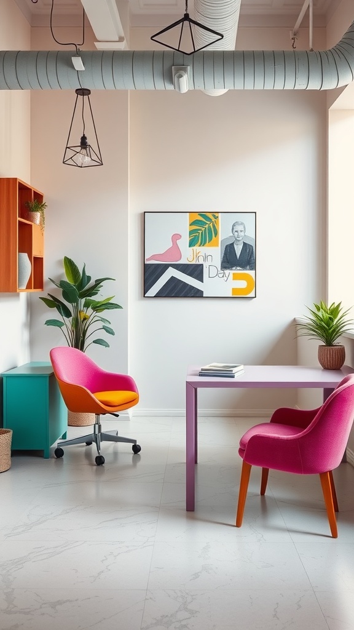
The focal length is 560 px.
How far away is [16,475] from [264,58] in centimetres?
334

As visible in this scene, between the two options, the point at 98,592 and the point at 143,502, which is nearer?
the point at 98,592

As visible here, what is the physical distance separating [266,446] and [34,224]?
3082mm

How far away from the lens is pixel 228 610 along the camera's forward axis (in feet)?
7.41

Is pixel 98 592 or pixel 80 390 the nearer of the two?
pixel 98 592

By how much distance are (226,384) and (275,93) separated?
3669 mm

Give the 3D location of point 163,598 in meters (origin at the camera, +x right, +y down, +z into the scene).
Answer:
(-0.05, 1.18, 2.34)

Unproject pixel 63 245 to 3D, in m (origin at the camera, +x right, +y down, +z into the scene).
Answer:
(-1.14, -0.70, 5.68)

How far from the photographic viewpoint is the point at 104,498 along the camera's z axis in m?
3.50

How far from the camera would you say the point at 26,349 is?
219 inches

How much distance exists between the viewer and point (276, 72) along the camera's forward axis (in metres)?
3.82

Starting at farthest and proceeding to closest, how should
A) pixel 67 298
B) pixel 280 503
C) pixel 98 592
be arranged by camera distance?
pixel 67 298, pixel 280 503, pixel 98 592

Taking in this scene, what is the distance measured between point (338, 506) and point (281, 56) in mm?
2929

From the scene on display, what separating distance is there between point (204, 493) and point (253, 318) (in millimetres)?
2560

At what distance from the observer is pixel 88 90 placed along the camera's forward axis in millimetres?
4605

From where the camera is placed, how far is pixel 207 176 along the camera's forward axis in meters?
5.78

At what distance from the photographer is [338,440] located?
2887 mm

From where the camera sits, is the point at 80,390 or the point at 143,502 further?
the point at 80,390

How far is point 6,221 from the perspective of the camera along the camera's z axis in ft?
14.7

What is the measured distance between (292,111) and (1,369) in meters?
3.80

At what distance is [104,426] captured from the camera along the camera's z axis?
17.8 feet

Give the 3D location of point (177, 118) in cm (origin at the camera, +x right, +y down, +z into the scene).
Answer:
(1, -201, 577)

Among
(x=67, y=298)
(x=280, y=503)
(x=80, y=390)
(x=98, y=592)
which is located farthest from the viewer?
(x=67, y=298)
